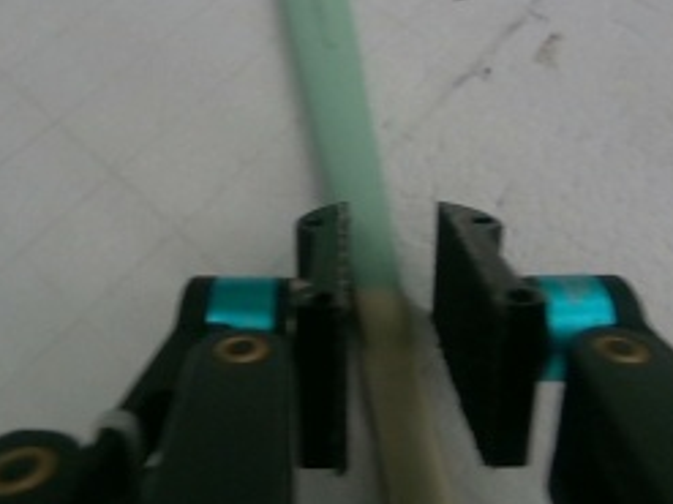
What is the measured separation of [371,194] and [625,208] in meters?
0.051

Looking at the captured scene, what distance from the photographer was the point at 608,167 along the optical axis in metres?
0.123

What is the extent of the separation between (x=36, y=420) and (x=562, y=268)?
10.0 centimetres

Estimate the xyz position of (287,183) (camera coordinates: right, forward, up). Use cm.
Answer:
(-1.0, 12.1, 1.4)

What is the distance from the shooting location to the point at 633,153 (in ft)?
0.409

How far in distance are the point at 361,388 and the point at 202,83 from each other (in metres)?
0.077

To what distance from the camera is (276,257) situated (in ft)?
0.377

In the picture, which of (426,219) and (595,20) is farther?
(595,20)

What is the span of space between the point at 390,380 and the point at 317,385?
0.026 metres

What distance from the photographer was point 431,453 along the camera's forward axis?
3.95 inches

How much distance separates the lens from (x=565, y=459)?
2.74 inches

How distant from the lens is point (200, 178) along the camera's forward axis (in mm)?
122

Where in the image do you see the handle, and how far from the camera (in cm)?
[341,83], 13.1 cm

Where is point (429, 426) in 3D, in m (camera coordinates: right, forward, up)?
(0.016, 0.102, -0.030)

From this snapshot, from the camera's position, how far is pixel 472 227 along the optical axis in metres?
0.087

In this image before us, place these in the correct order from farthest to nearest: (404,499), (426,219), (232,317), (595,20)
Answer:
1. (595,20)
2. (426,219)
3. (404,499)
4. (232,317)

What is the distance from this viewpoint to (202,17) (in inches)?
5.45

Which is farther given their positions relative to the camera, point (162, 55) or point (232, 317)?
point (162, 55)
